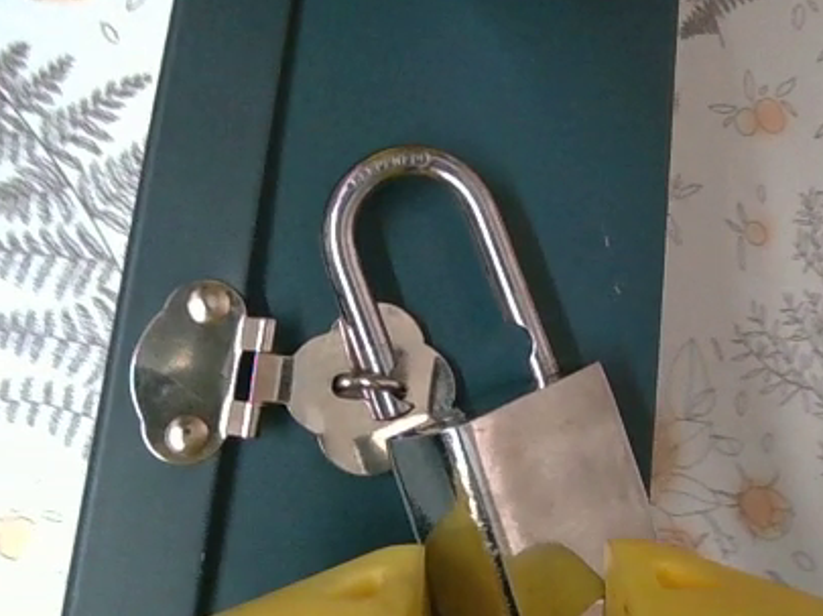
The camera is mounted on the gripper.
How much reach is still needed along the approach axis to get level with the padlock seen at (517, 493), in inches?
0.3 inches.
